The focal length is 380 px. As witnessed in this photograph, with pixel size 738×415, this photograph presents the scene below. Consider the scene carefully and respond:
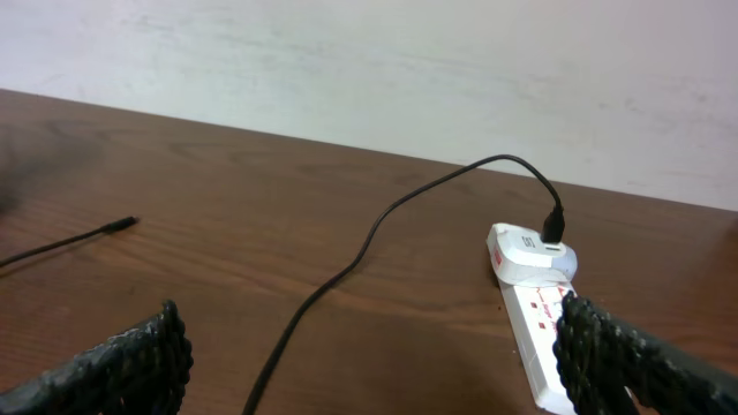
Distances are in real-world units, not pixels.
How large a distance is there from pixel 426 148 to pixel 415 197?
0.150 metres

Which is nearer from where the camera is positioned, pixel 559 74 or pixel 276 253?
pixel 276 253

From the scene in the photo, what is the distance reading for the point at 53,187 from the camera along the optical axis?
1.382ft

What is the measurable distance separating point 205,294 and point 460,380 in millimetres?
213

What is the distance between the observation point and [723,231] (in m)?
0.502

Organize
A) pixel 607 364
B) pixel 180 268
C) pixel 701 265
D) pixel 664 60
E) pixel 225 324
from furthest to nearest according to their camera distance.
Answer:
pixel 664 60
pixel 701 265
pixel 180 268
pixel 225 324
pixel 607 364

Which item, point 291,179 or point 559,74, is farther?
point 559,74

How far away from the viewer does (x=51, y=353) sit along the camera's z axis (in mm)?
253

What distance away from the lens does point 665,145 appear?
1.859ft

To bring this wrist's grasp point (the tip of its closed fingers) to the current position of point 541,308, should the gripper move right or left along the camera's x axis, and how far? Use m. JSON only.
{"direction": "right", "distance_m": 0.144}

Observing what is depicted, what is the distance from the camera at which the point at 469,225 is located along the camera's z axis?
1.471ft

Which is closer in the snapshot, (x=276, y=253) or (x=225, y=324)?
(x=225, y=324)

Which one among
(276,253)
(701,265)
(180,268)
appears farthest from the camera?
(701,265)

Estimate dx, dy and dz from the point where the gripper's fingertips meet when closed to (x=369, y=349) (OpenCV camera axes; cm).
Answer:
(0.3, 7.5, 18.9)

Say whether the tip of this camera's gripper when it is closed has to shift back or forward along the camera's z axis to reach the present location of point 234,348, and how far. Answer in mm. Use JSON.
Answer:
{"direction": "forward", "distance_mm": 176}

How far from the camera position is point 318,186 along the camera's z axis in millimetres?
489

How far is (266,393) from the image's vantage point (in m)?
0.245

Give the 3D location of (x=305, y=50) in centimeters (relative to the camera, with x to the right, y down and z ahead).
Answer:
(-8.9, -22.9, 54.8)

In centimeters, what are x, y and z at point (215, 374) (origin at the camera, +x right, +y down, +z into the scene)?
(-10.2, 11.5, 25.3)

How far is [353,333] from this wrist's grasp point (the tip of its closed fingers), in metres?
0.211

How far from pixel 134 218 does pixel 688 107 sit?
29.10 inches

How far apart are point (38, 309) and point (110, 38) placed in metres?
0.465

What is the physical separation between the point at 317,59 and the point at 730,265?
586mm

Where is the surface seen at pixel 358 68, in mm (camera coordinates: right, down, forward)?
(-11, -204, 555)

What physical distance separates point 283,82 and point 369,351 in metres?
0.438

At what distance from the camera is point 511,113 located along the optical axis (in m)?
0.569

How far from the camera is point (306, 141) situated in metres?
0.610
